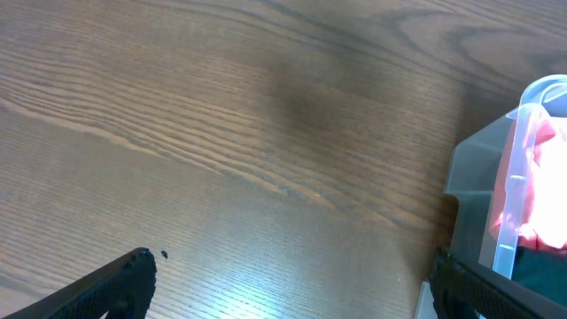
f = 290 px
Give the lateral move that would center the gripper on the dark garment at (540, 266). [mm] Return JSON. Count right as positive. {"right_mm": 174}
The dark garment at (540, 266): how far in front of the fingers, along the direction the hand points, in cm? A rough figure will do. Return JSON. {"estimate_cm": 7}
